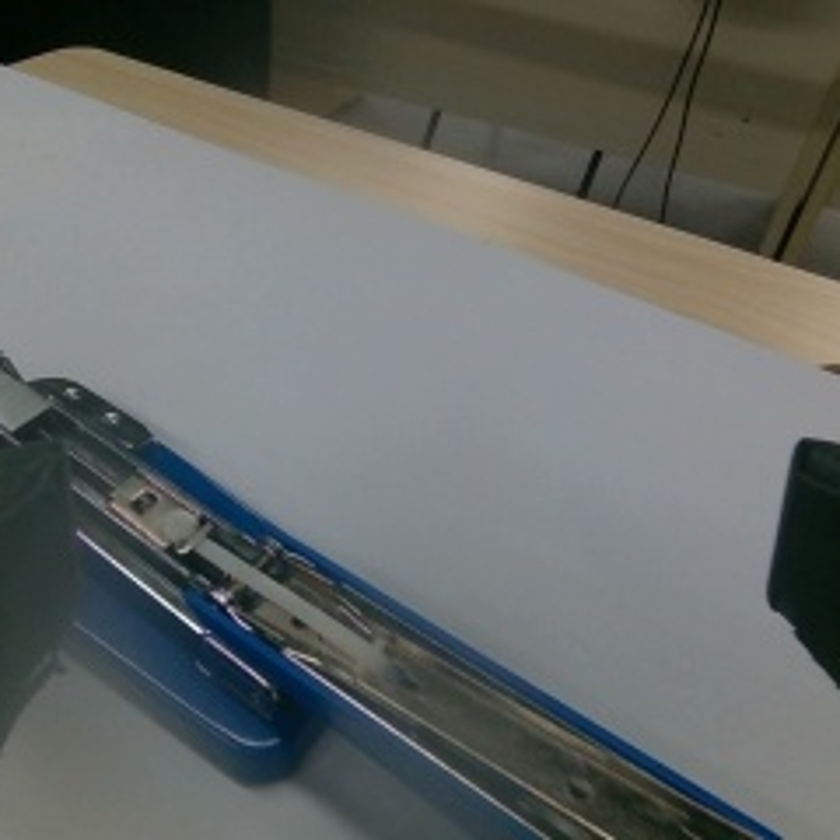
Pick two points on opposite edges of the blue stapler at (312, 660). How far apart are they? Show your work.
Physical size ≈ 4.7 cm
Edges: (239, 774), (363, 583)
Apparent size = sqrt((363 - 239)^2 + (774 - 583)^2) = 228 px
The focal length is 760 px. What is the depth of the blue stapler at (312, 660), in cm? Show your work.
Distance = focal length * physical size / apparent size = 760 * 4.7 / 228 = 15.7 cm
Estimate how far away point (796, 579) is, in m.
0.087
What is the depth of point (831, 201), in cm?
120.6
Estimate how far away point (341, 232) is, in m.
0.318
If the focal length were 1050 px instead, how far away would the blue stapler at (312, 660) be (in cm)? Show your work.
Distance = focal length * physical size / apparent size = 1050 * 4.7 / 228 = 21.6 cm
